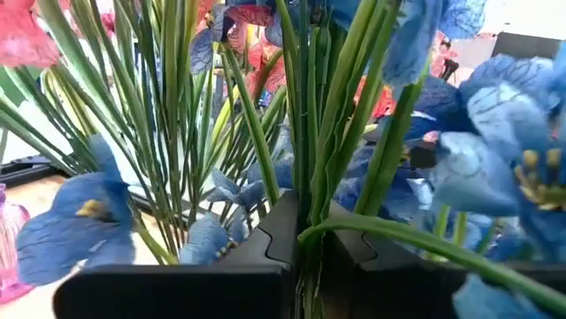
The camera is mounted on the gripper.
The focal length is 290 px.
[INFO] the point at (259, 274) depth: 35 millimetres
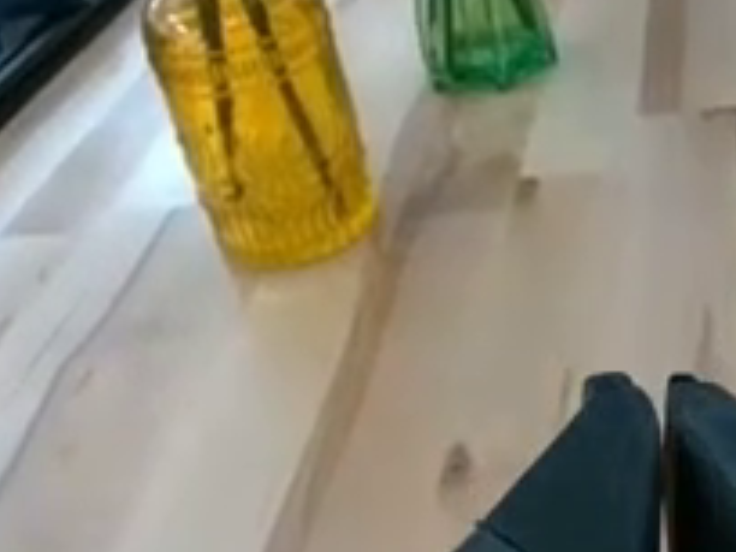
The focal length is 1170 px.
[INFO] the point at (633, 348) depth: 353 millimetres
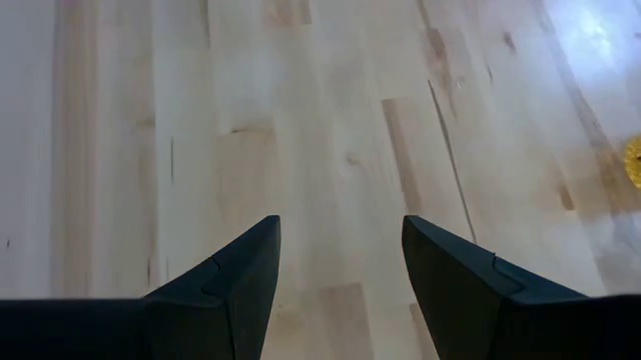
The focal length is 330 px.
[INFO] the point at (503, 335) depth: 59 millimetres
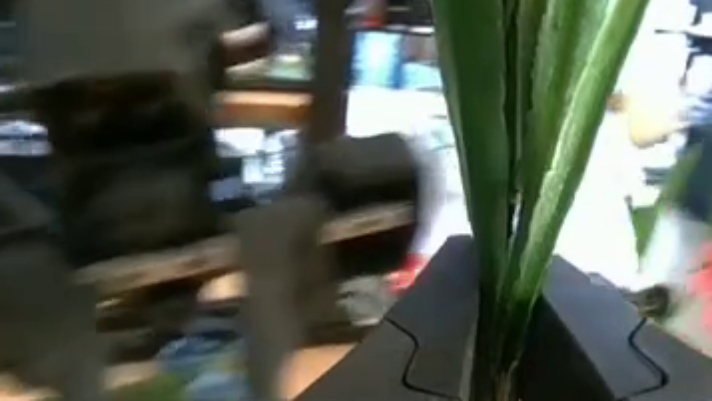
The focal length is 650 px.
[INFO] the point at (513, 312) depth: 90 millimetres
